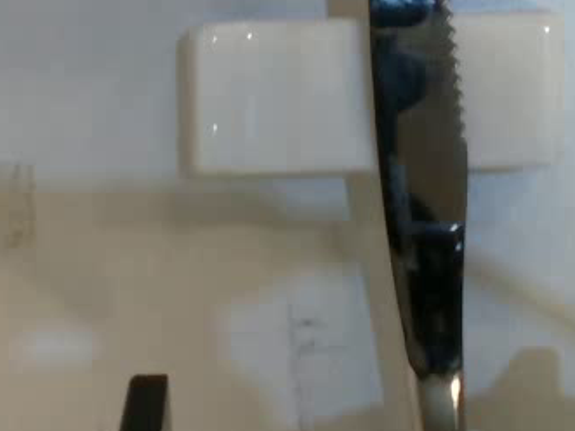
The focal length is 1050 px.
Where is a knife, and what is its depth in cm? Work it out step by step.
Pixel: (417, 99)
Endpoints: (383, 188), (466, 182)
Size in pixels = sqrt((466 - 383)^2 + (188 - 182)^2) = 83 px
True size: about 1.6 cm
Distance = focal length * true size / size in pixels = 1050 * 1.6 / 83 = 20.2 cm
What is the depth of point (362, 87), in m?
0.212
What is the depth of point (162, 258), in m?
0.235
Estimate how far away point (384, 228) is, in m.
0.230
